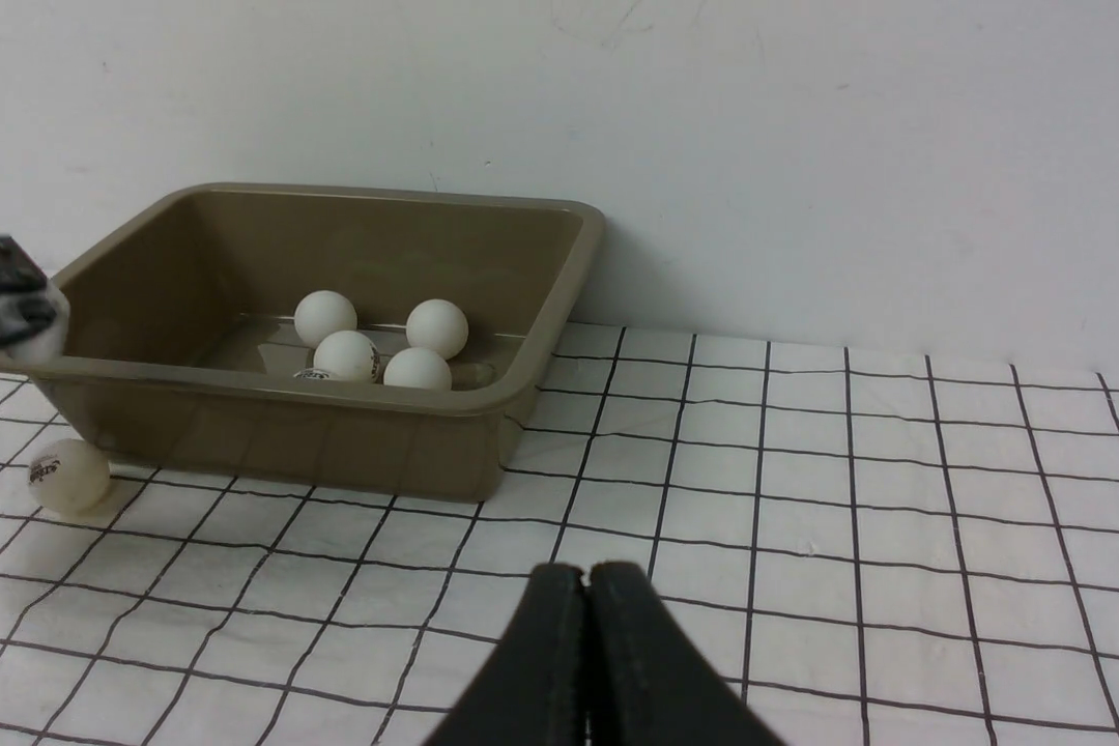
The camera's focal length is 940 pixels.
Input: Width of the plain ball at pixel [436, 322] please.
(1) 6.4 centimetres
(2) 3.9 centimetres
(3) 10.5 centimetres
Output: (2)
